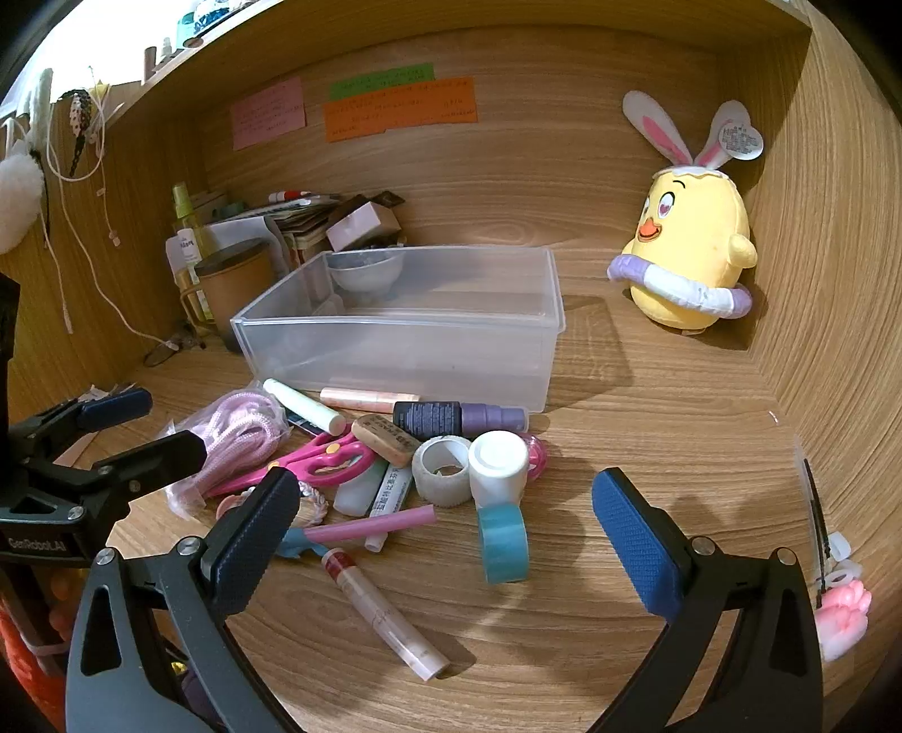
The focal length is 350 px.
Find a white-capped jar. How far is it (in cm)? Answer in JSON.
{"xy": [499, 468], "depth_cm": 15.1}
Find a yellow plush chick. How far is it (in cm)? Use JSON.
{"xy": [694, 248], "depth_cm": 23.6}
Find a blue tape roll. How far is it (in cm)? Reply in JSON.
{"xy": [503, 542], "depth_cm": 13.4}
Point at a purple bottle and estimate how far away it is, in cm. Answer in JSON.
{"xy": [460, 420], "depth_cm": 21.9}
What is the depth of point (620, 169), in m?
0.330
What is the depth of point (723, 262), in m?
0.224
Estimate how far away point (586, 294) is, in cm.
39.5
